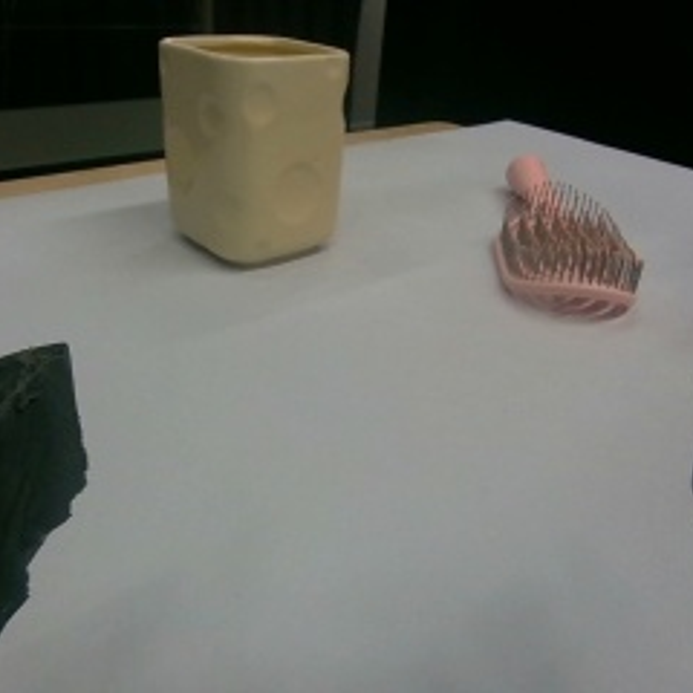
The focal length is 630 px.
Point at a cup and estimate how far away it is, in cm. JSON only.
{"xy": [255, 88], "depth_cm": 29.9}
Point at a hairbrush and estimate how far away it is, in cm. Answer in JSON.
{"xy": [570, 267], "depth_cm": 34.3}
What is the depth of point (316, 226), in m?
0.365
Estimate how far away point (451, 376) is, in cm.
27.6
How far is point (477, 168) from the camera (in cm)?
56.0
